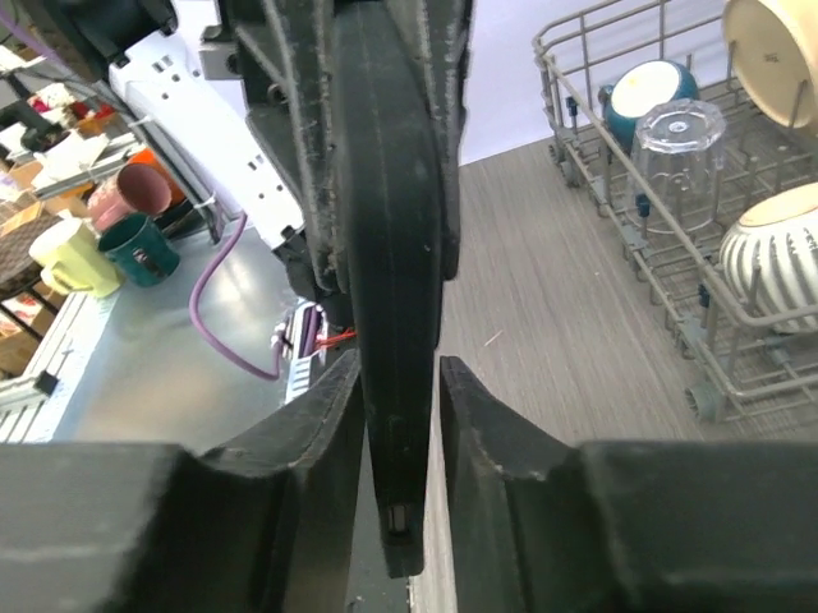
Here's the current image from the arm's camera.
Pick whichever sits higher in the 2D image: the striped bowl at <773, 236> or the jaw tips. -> the striped bowl at <773, 236>
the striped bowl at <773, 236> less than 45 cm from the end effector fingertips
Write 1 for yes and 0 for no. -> 1
